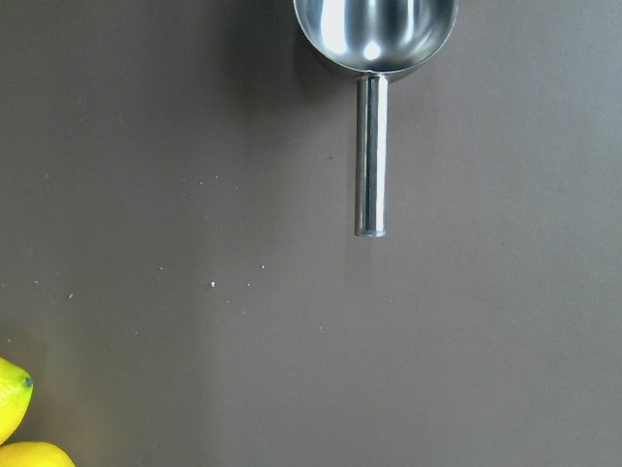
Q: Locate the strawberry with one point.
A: There isn't a strawberry in this view.
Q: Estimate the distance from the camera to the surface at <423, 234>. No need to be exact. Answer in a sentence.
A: I'd estimate 32 centimeters.
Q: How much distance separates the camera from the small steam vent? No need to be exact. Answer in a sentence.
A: The camera can't see the small steam vent from here.
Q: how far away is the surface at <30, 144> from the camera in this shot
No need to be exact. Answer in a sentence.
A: The depth is 30 centimeters.
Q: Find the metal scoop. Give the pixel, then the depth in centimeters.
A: <371, 156>, 26 centimeters
